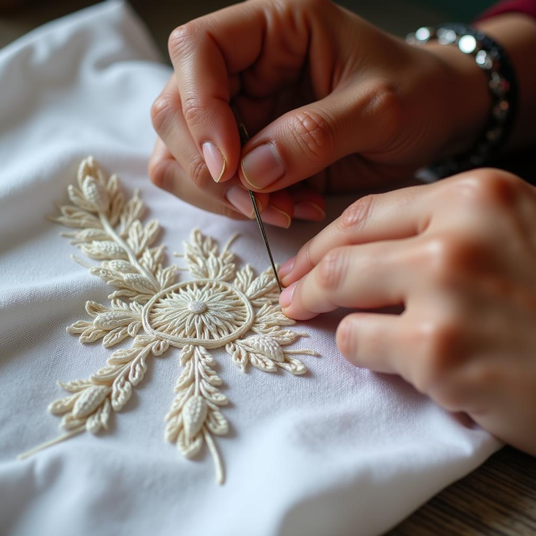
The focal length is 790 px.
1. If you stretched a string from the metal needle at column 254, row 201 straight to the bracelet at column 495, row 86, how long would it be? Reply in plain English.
Measured point to point, the metal needle at column 254, row 201 and the bracelet at column 495, row 86 are 12.1 cm apart.
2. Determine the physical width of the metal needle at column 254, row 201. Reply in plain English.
Width-wise, the metal needle at column 254, row 201 comes in at 0.1 cm.
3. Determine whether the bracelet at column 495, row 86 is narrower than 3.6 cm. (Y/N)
N
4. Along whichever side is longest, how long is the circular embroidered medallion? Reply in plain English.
At its longest, the circular embroidered medallion measures roughly 3.3 cm.
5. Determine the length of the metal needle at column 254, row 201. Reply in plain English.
Taking its longest dimension, the metal needle at column 254, row 201 measures about 6.2 cm.
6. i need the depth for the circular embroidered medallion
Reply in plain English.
The estimated depth of the circular embroidered medallion from the camera is 23.7 cm.
